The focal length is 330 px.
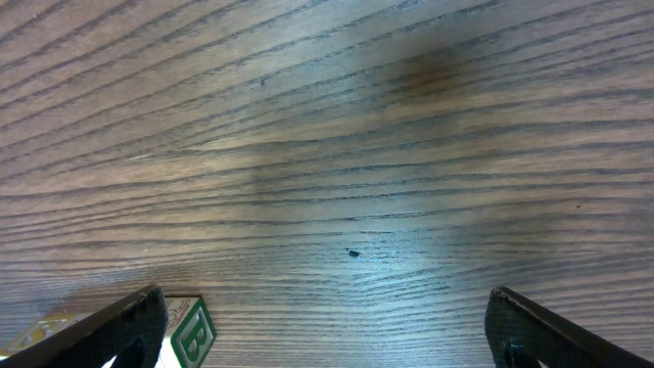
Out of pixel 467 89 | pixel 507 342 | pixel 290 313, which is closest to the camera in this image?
pixel 507 342

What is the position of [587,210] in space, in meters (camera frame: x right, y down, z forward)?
(0.099, 0.010, 0.123)

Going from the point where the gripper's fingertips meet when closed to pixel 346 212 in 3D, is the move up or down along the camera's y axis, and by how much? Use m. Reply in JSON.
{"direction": "up", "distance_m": 0.022}

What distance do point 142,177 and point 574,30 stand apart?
17.7cm

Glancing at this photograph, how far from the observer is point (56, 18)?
13.2 cm

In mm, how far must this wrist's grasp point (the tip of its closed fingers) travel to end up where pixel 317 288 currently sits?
68

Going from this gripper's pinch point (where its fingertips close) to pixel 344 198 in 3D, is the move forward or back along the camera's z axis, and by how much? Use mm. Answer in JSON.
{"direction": "forward", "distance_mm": 45}

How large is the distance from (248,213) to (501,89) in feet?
0.367

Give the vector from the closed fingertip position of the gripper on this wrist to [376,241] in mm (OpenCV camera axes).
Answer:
(23, -9, 50)

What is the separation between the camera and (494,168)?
12.4 centimetres

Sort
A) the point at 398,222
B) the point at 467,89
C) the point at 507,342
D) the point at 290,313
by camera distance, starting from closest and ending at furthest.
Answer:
the point at 507,342 < the point at 467,89 < the point at 398,222 < the point at 290,313

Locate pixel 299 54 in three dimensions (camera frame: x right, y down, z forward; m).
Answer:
(-0.009, -0.047, 0.121)

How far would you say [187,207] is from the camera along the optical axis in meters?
0.156

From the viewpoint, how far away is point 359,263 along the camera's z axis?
0.150m

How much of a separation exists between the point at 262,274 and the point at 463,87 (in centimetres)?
12.1

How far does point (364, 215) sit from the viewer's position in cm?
14.1

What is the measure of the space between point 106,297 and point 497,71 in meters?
0.227

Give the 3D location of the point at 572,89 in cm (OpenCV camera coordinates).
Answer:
(8.3, -3.1, 10.9)

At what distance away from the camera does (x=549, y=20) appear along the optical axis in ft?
0.338

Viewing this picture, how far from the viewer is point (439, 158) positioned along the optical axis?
0.126m

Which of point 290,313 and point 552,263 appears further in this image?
point 290,313

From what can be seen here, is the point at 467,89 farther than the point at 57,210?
No

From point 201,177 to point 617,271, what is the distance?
0.176 meters

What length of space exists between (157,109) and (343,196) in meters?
0.086

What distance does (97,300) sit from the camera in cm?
19.3

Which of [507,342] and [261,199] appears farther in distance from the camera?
[261,199]

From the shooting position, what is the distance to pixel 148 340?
8.6cm
